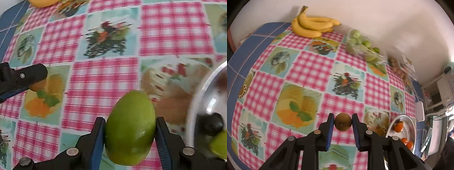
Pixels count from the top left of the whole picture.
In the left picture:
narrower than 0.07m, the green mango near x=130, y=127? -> yep
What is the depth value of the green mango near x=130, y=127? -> 0.102m
